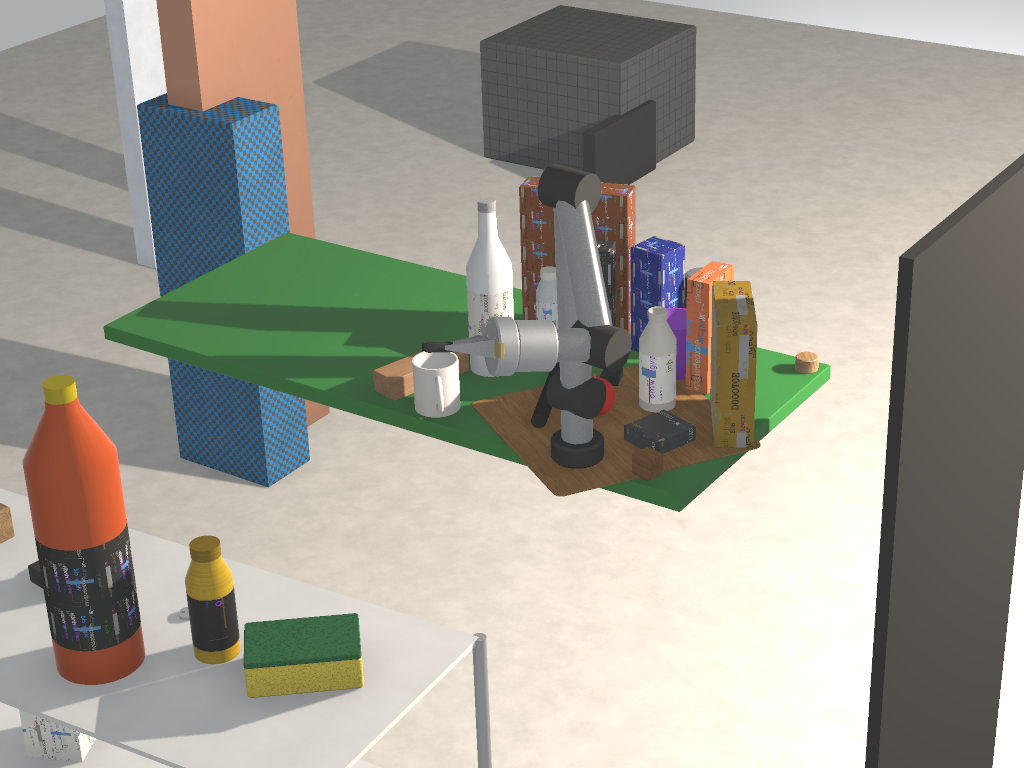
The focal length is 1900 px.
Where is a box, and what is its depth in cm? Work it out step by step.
Location: (733, 364)
Opposite edges: (731, 447), (735, 281)
Apparent size = sqrt((735 - 731)^2 + (447 - 281)^2) = 166 px
Physical size: about 25.9 cm
Distance from the camera = focal length * physical size / apparent size = 1900 * 25.9 / 166 = 296.4 cm
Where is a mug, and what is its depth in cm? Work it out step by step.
Location: (436, 384)
Opposite edges: (414, 385), (458, 383)
Apparent size = sqrt((458 - 414)^2 + (385 - 383)^2) = 44 px
Physical size: about 7.0 cm
Distance from the camera = focal length * physical size / apparent size = 1900 * 7.0 / 44 = 302.3 cm
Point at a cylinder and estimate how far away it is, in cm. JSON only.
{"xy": [806, 362], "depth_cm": 313.8}
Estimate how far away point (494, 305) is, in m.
3.115
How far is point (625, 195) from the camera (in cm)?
317.7
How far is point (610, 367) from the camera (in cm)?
262.3
